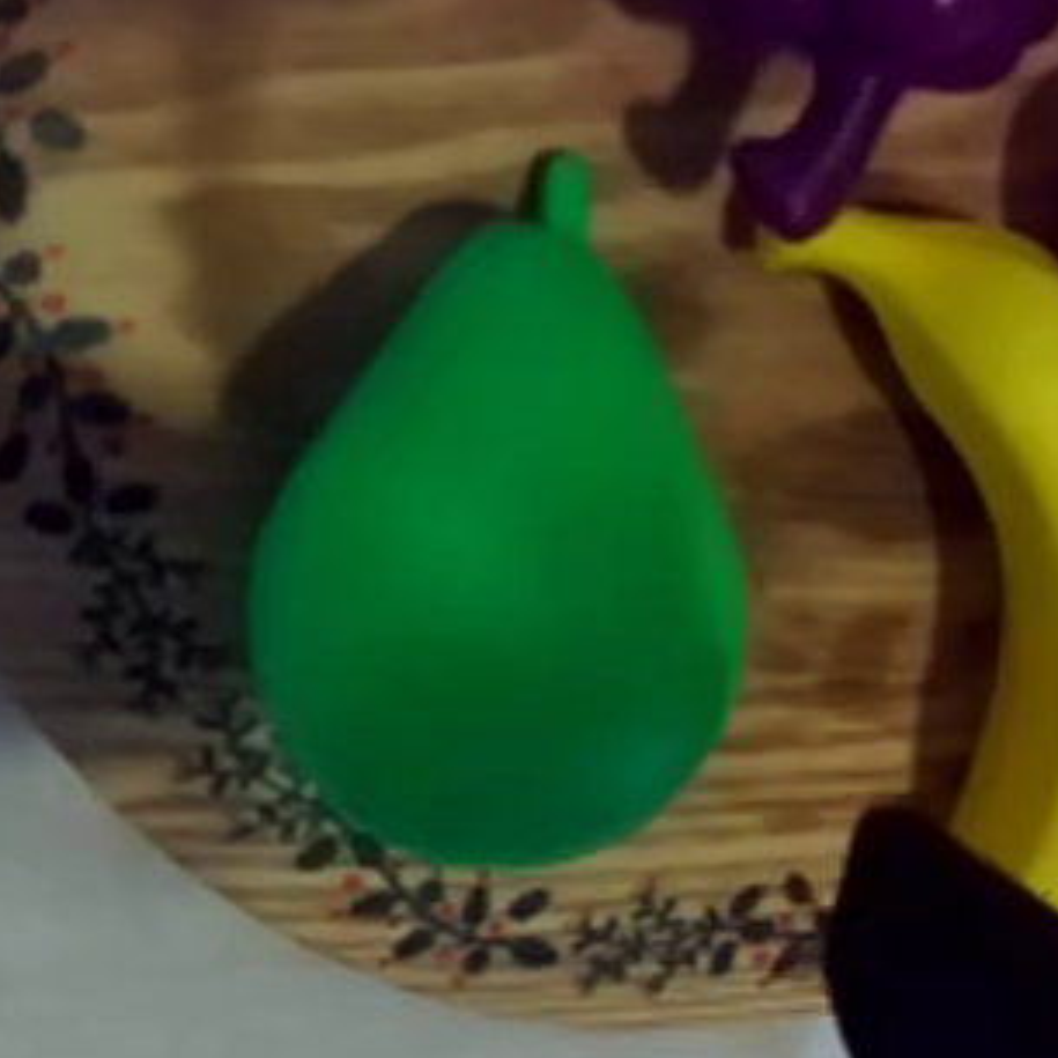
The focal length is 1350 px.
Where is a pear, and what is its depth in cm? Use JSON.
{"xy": [501, 584], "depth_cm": 16.3}
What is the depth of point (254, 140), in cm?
18.6
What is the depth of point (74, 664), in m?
0.207
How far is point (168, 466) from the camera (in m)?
0.200
